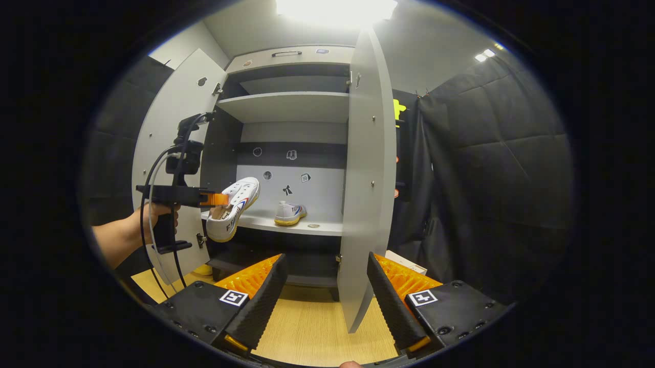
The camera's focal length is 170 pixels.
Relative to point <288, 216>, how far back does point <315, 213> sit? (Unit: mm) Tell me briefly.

Approximately 229 mm.

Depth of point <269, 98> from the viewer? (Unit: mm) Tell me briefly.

Looks like 446 mm.

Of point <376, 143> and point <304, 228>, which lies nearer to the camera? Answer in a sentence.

Point <376, 143> is closest.

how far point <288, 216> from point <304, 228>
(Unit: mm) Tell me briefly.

58 mm or so.

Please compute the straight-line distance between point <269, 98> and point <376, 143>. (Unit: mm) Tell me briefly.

roughly 451 mm

